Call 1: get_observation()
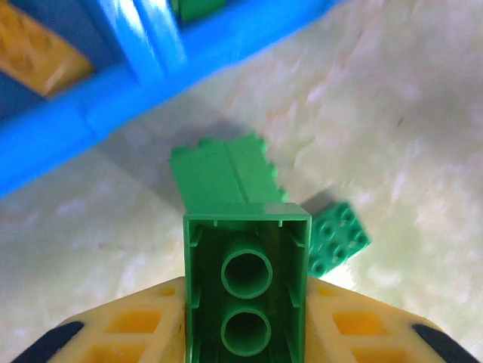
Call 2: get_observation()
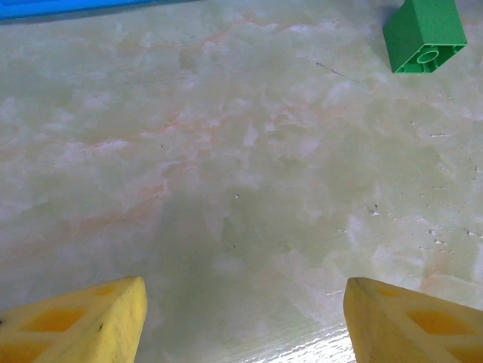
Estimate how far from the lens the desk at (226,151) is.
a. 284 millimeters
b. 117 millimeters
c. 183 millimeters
c
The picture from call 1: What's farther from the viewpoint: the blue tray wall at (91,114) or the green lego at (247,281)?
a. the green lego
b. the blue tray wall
b
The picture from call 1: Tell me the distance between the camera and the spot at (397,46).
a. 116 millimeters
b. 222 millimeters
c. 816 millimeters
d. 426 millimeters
b
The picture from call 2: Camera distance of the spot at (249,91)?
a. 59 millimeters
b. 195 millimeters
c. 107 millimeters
b
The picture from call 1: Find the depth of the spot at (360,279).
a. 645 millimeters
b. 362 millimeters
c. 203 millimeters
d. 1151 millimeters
c
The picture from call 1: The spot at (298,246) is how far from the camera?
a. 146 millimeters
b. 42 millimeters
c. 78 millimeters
c
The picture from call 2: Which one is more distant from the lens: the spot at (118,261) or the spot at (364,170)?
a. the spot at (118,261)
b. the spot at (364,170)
b
